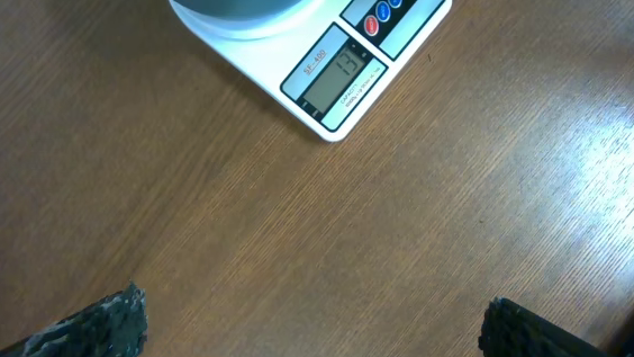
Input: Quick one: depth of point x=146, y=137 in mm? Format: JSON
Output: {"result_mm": 311}
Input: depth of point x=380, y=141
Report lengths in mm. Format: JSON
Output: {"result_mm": 295}
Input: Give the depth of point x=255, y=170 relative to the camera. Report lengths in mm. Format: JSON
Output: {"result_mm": 300}
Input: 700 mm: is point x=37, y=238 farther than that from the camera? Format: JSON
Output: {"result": false}
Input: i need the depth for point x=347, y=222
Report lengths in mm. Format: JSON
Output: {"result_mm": 290}
